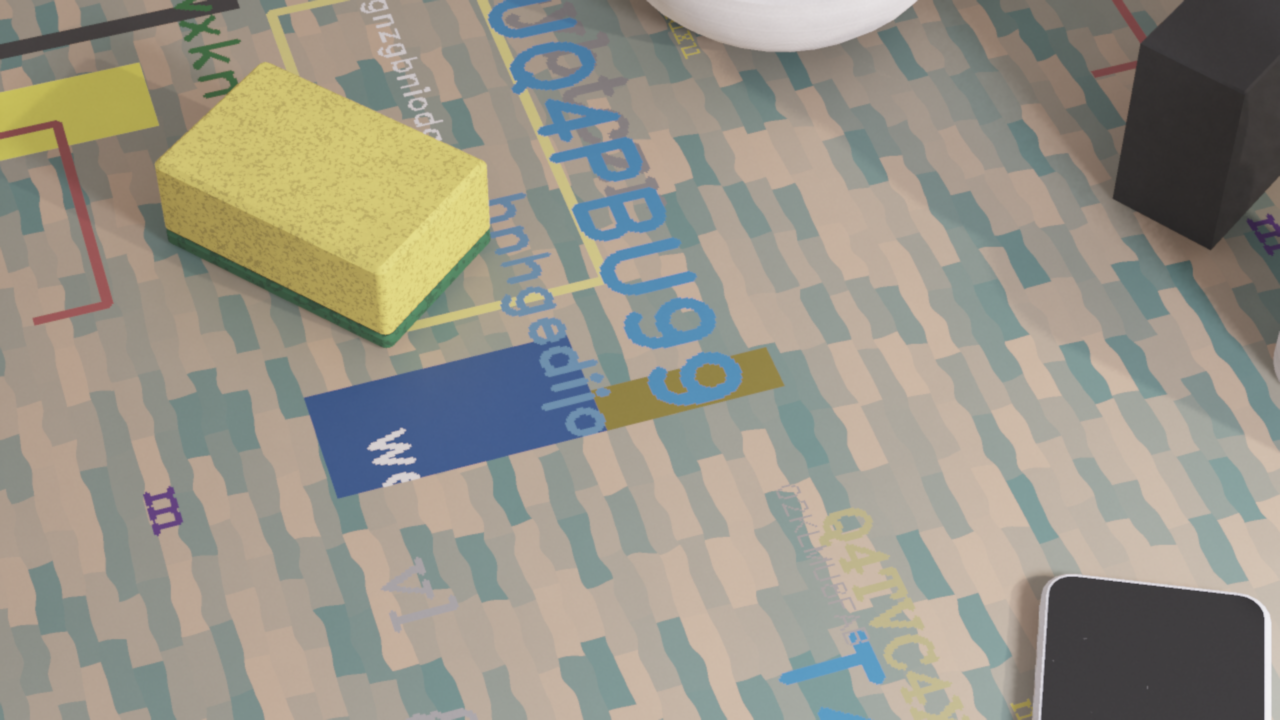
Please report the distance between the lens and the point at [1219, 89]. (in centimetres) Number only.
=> 93.4
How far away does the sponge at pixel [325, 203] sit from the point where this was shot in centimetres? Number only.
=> 94.4
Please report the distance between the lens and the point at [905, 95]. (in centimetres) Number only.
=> 103.6
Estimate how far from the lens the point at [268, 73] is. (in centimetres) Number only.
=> 98.6
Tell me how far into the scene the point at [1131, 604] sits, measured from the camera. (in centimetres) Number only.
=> 87.4
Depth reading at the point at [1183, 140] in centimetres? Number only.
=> 95.9
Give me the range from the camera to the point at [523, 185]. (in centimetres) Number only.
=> 100.5
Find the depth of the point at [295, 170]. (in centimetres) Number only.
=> 95.4
